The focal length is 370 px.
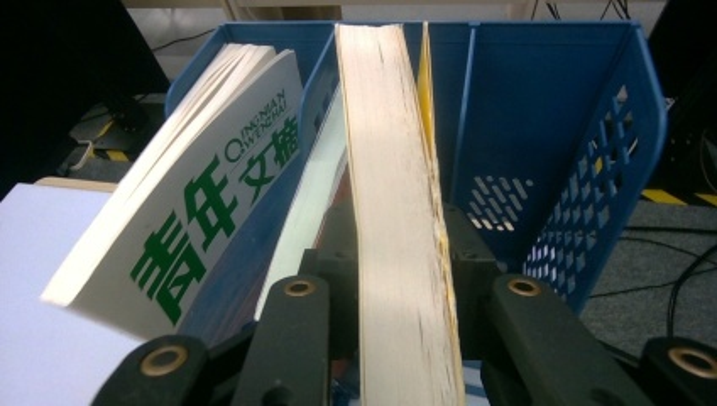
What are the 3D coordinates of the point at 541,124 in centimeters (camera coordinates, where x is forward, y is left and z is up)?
(25.5, -12.9, 5.6)

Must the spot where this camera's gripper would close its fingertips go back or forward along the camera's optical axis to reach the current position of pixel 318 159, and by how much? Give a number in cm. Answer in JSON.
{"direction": "forward", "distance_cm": 8.9}

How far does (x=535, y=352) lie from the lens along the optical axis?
55mm

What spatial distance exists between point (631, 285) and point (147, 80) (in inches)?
73.90

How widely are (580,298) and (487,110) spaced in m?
0.135

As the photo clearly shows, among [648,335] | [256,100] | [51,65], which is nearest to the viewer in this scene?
[256,100]

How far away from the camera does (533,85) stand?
0.233m

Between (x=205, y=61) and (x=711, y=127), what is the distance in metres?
1.517

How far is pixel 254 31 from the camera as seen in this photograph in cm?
24.2

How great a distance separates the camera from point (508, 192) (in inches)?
12.77

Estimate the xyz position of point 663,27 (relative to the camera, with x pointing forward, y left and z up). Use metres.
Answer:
(1.041, -0.875, 0.505)

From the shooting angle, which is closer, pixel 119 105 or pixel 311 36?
pixel 311 36

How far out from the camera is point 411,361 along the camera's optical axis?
71 millimetres

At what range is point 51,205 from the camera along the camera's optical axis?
0.550 metres

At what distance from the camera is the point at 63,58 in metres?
1.420

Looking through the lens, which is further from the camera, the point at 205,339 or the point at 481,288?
the point at 205,339

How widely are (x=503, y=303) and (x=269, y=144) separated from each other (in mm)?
214

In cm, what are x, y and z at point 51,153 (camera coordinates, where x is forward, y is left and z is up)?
(143.8, 120.8, 20.4)

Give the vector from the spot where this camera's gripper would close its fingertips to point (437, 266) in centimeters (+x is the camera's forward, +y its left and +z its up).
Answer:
(-3.1, -0.9, -0.5)

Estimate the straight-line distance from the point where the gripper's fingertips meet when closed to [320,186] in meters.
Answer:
0.085

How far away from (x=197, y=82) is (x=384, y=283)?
20.3 cm

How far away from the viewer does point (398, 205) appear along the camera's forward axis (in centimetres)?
9.1

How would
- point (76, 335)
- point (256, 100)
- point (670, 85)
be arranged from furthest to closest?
point (670, 85)
point (76, 335)
point (256, 100)

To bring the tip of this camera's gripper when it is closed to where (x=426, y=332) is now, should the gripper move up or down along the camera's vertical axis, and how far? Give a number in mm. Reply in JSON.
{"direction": "down", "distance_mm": 17}

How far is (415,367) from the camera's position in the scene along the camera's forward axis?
7.0 cm

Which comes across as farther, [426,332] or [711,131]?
[711,131]

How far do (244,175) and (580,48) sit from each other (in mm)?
215
